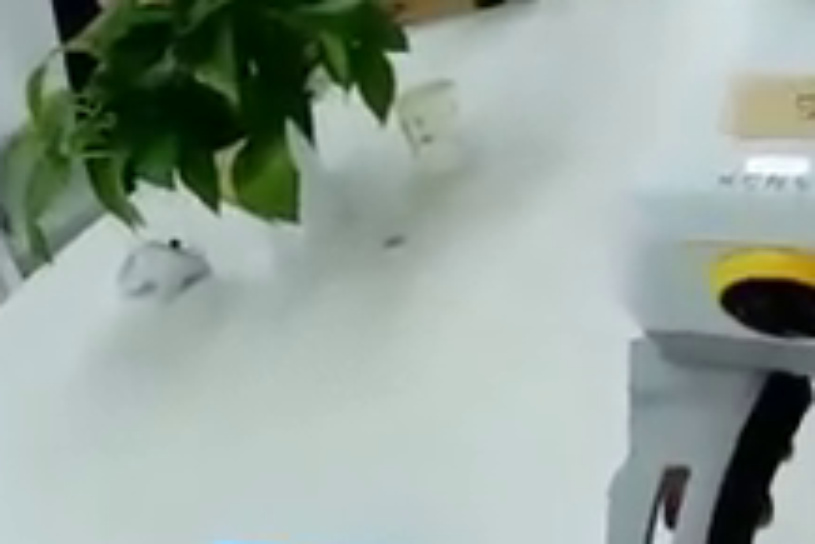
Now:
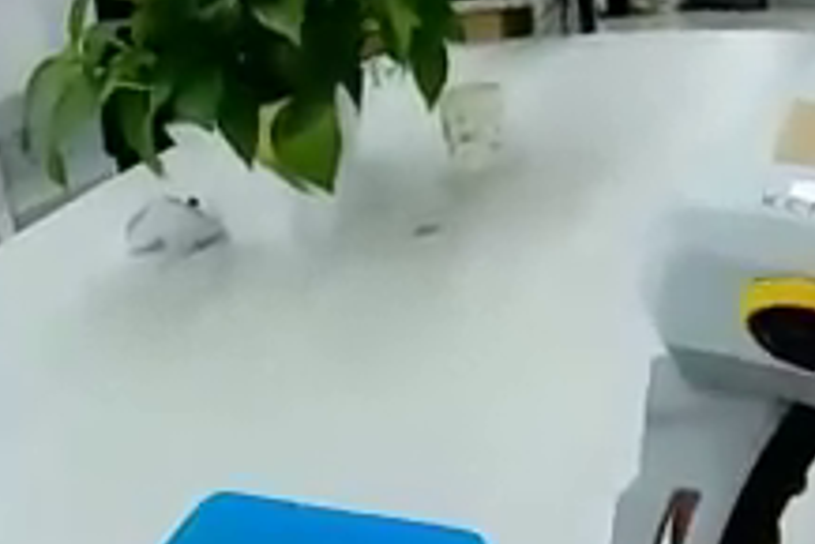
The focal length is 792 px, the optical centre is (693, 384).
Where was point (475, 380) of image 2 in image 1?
[445, 396]
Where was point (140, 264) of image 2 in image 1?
[136, 307]
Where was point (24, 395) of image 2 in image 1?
[45, 459]
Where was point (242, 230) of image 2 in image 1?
[222, 265]
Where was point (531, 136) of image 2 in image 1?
[489, 131]
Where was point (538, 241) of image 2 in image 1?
[502, 240]
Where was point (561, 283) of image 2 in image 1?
[523, 283]
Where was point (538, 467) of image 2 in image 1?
[504, 478]
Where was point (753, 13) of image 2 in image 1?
out of view
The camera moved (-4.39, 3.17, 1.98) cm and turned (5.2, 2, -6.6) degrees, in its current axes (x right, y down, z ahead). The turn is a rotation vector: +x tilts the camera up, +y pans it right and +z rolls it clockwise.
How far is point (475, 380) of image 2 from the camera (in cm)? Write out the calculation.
Same point in image 1: (445, 396)
Lens distortion: too large to triangulate
Estimated depth ≈ 42.2 cm
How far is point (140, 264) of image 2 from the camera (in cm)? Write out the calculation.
Same point in image 1: (136, 307)
Lens distortion: too large to triangulate
Estimated depth ≈ 61.3 cm
